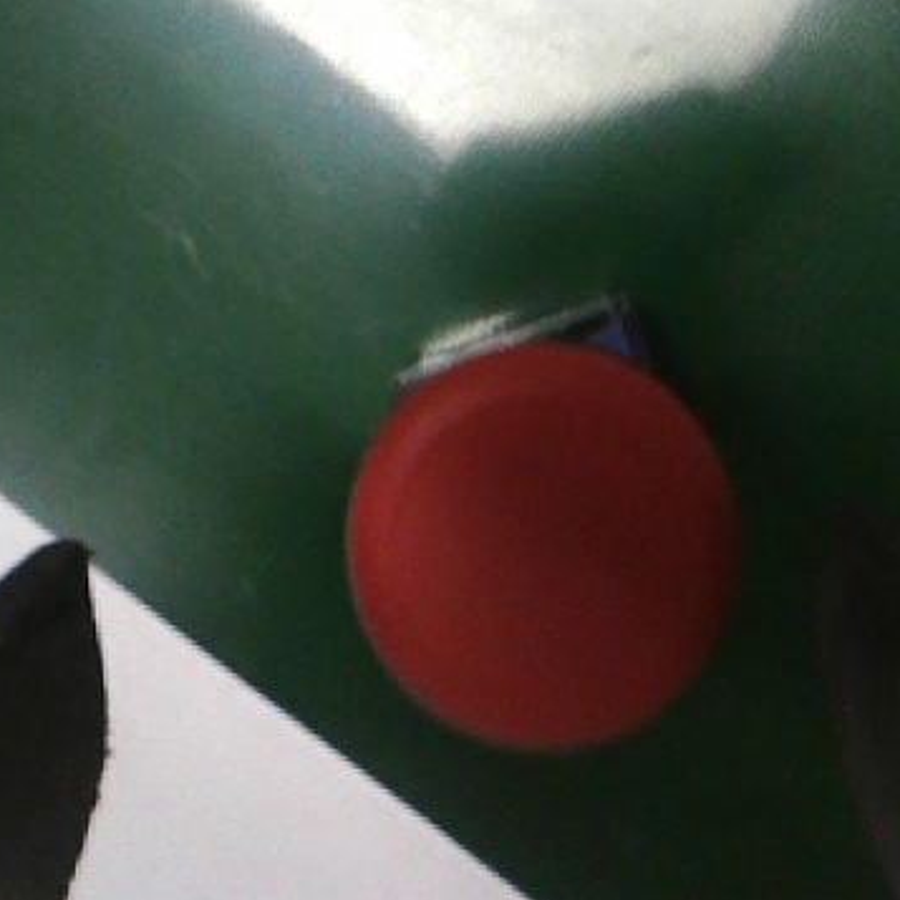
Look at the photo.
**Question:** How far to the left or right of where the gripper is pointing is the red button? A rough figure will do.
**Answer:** 8 mm to the right

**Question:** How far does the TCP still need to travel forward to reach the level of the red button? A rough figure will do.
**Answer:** 15 mm

